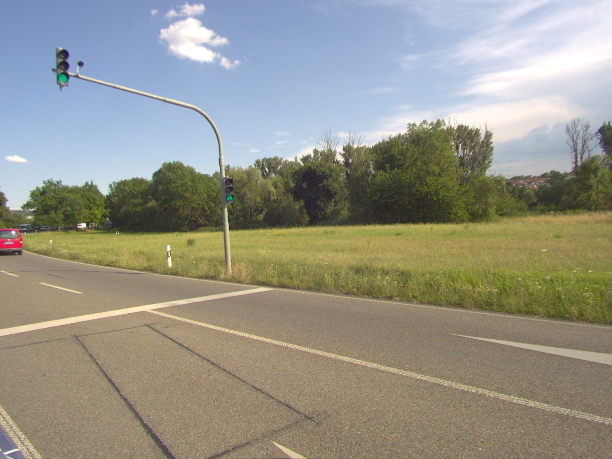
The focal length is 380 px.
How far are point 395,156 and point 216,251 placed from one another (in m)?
42.6

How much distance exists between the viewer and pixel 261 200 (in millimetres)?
70641

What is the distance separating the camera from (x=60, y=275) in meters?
13.8

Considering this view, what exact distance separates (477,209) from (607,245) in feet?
130

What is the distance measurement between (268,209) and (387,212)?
24857 millimetres

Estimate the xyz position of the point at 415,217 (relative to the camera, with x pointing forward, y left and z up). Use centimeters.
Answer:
(4893, -1366, 154)

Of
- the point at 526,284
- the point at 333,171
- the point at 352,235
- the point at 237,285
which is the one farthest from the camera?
the point at 333,171

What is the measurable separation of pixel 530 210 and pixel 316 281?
239ft

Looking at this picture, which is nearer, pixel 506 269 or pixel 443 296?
pixel 443 296

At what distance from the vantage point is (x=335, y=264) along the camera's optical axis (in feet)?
37.2

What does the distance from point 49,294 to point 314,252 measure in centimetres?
911

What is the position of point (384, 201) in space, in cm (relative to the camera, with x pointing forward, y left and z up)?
(5028, -1019, 356)

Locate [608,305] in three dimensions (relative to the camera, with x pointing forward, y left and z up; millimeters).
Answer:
(6839, -5140, -1259)

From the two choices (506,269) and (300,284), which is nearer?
(506,269)

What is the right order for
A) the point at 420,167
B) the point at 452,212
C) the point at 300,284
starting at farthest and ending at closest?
the point at 420,167, the point at 452,212, the point at 300,284

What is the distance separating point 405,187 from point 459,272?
45.8 meters

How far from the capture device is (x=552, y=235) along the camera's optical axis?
1576 centimetres

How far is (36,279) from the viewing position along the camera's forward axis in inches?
494

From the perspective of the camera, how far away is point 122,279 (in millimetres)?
12365

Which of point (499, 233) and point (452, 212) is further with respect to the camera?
point (452, 212)

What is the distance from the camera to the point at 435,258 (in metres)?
11.7

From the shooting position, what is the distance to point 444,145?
47947 millimetres

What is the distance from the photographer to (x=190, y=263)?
50.0ft
